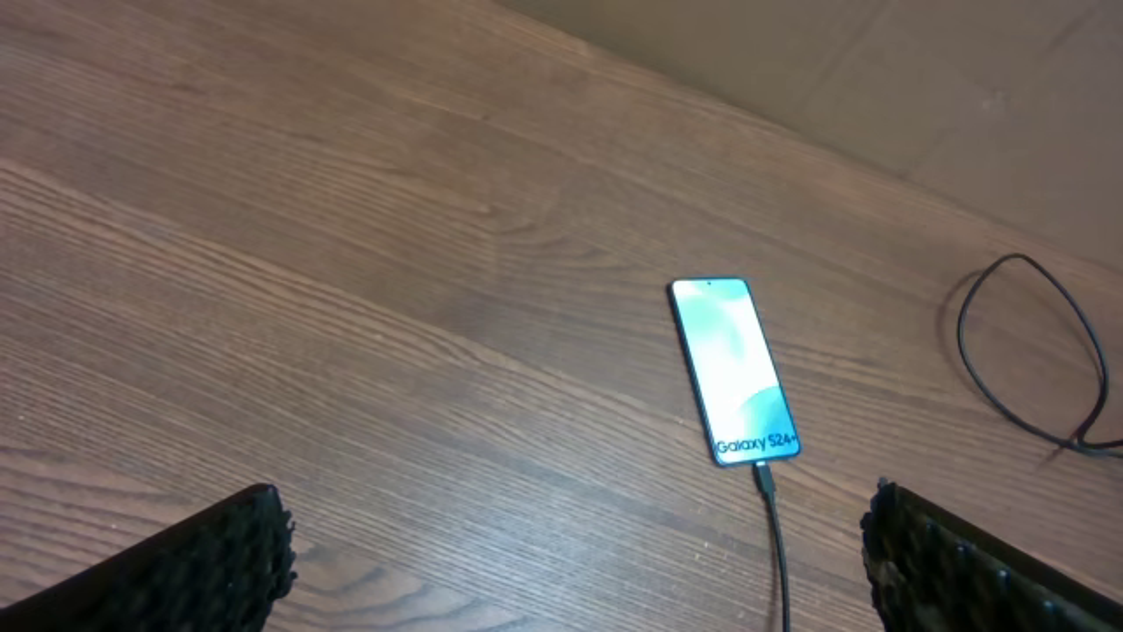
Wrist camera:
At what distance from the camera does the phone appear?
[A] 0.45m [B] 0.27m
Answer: [A]
